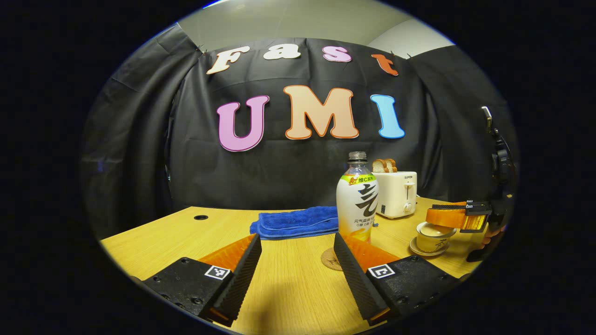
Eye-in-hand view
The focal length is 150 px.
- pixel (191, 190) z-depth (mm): 620
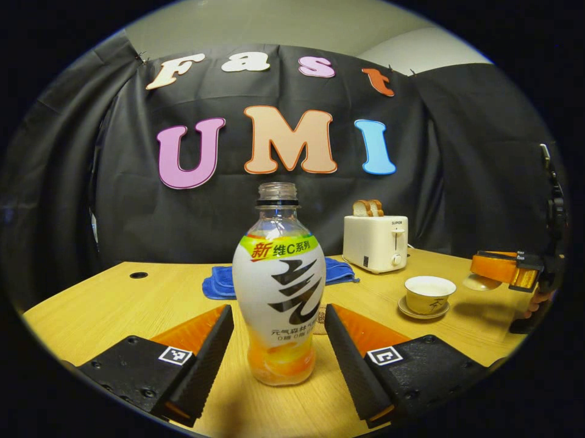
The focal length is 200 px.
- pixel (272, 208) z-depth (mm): 133
